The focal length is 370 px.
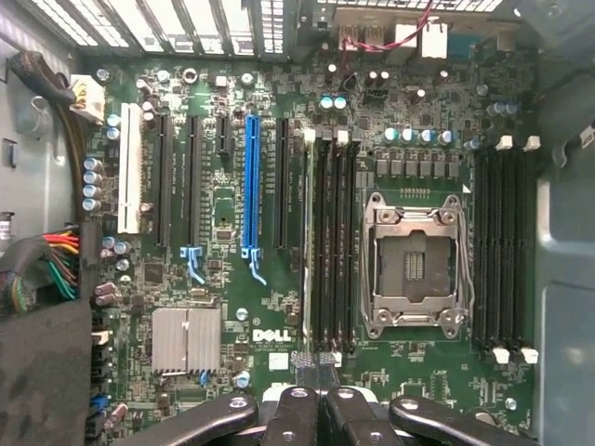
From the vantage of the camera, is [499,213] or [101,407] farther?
[499,213]

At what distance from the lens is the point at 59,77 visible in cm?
23.8

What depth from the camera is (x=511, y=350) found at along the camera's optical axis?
253 mm

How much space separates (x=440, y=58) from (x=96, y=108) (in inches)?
9.12

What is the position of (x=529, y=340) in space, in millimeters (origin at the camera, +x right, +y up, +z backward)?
(171, -83, -266)

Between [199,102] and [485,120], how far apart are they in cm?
20.9

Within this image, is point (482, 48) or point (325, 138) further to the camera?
point (482, 48)

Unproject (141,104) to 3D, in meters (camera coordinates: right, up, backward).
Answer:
(-0.109, 0.087, -0.256)

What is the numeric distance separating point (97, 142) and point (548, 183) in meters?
0.324

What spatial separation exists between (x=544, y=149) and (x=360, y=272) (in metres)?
0.162

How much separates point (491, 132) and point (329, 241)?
145 mm

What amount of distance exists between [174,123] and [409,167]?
0.557ft

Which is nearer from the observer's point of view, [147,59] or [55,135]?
[55,135]

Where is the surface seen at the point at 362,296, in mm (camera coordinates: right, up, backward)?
(46, -49, -260)

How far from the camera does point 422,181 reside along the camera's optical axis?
0.871 feet

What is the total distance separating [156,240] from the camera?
0.807ft

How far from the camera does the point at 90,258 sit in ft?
0.781

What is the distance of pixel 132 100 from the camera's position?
0.256m

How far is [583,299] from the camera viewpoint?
0.228m

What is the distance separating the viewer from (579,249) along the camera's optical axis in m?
0.234

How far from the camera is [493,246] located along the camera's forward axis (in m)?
0.262
